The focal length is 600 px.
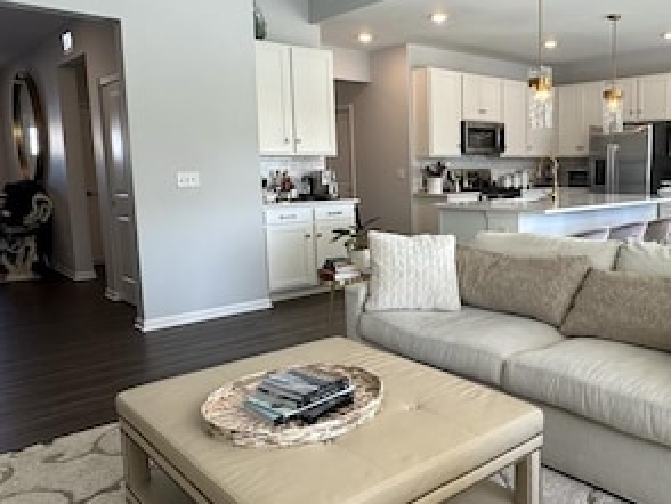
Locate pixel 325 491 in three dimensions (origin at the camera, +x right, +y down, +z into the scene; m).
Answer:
(0.00, 0.58, 1.52)

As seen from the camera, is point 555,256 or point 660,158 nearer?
point 555,256

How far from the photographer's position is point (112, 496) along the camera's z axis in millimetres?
2563

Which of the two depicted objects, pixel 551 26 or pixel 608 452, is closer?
pixel 608 452

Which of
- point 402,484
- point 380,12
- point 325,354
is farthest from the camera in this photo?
point 380,12

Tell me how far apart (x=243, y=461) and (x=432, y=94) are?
18.7ft

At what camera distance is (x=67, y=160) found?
734 cm

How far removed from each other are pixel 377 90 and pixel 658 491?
6.23 m

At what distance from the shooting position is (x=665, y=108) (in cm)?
665

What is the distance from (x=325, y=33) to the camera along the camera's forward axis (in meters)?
6.60

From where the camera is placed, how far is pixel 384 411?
193 centimetres

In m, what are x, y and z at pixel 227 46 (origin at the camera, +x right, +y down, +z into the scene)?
(-0.79, -1.66, 5.19)

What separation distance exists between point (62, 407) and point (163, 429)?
1.84 m

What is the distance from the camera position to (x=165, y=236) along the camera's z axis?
16.7 ft

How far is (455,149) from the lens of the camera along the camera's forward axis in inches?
276

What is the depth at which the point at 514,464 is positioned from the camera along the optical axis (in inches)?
72.0

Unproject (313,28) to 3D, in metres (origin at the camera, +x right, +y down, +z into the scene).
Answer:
(-0.14, -2.25, 6.21)

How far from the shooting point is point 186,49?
5.04m

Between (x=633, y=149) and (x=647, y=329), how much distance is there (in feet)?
17.4

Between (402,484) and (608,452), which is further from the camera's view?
(608,452)

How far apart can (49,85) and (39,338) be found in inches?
149

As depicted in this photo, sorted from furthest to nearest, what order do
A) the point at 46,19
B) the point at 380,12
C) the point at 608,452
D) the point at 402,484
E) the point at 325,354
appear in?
the point at 46,19, the point at 380,12, the point at 325,354, the point at 608,452, the point at 402,484

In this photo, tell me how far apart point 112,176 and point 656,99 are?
5978 mm
